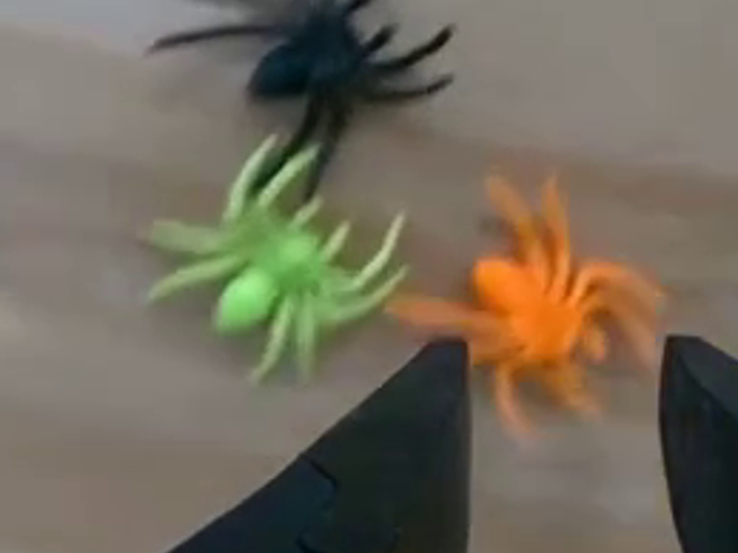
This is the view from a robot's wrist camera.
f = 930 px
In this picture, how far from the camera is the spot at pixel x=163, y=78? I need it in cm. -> 11.9 centimeters
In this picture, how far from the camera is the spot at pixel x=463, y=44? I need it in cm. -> 11.3 centimeters
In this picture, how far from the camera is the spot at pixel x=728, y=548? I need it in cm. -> 8.1 centimeters
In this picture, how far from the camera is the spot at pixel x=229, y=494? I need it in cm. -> 13.8 centimeters
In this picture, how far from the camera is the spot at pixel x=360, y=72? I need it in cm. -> 11.5 centimeters
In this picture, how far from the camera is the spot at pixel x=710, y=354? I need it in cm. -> 9.8 centimeters
